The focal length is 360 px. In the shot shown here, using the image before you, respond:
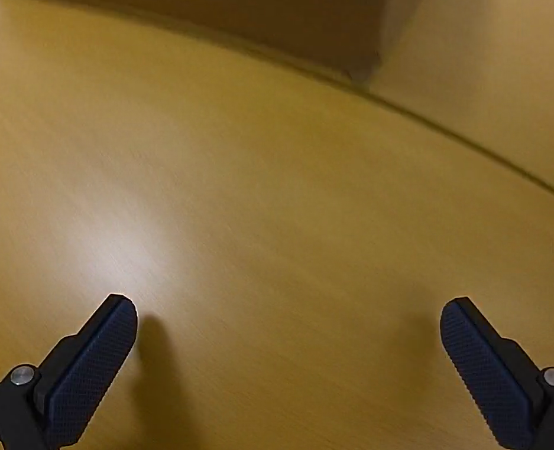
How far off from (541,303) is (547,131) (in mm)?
97

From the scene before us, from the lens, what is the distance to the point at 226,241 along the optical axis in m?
0.132

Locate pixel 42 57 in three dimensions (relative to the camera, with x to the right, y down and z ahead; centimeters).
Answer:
(-15.3, -10.3, 18.0)

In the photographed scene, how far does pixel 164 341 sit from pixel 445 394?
9.9cm

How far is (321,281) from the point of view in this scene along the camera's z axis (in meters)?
0.125

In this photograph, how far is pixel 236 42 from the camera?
0.172m

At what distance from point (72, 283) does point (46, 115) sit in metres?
0.098

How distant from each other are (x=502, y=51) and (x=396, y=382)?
203mm

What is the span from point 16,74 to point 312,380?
240mm

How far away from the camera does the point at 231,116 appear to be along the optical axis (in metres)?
0.155

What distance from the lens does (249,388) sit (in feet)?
0.364

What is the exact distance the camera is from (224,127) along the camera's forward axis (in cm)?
15.2

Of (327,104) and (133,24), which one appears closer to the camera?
(327,104)

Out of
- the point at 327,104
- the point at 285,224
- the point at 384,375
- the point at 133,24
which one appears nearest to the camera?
the point at 384,375

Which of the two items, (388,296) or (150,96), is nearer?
(388,296)

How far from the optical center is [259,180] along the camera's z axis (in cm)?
14.2

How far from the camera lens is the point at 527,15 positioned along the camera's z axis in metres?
0.200

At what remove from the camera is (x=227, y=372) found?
0.113 m

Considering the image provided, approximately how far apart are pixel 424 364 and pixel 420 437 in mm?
27

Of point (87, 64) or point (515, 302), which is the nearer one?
point (515, 302)

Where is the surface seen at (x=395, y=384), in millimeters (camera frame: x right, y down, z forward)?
(39, 55, 110)

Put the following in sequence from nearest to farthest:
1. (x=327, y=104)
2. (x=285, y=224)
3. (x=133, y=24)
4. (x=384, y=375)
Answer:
(x=384, y=375)
(x=285, y=224)
(x=327, y=104)
(x=133, y=24)

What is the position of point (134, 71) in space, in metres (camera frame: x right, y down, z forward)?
(-0.076, -0.080, 0.169)
